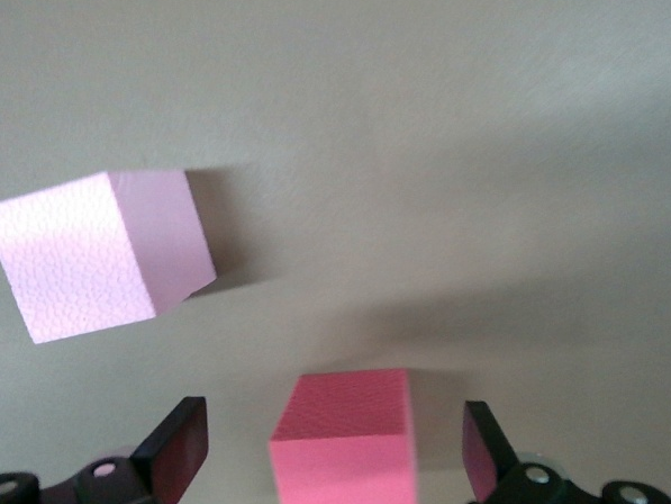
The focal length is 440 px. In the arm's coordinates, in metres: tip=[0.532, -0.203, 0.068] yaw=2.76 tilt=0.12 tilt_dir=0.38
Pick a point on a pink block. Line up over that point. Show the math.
Pink block: at (103, 250)
Where the gripper would land: (355, 351)
Offset right in the image ≈ -0.091 m
Offset up in the image ≈ 0.065 m
Image right, in the arm's axes = (cos(yaw), sin(yaw)) = (cos(2.76), sin(2.76)) = (-0.928, 0.372)
Image up, in the arm's axes = (-sin(yaw), cos(yaw)) = (-0.372, -0.928)
Move = offset right × image right + offset up × image up = -0.091 × (-0.928, 0.372) + 0.065 × (-0.372, -0.928) = (0.060, -0.094) m
Goal = tip + move = (0.532, -0.203) + (0.060, -0.094) = (0.592, -0.297) m
Length of the move = √(0.060² + (-0.094)²) = 0.112 m
Lined up before the move (within 0.02 m)? 0.112 ≥ 0.02, so no
